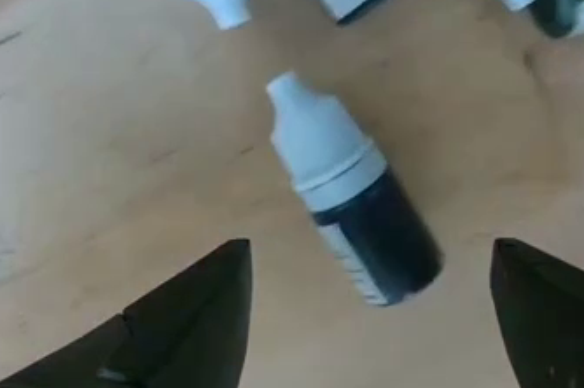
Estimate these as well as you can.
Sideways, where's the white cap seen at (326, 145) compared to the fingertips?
Something like 1.1 cm left.

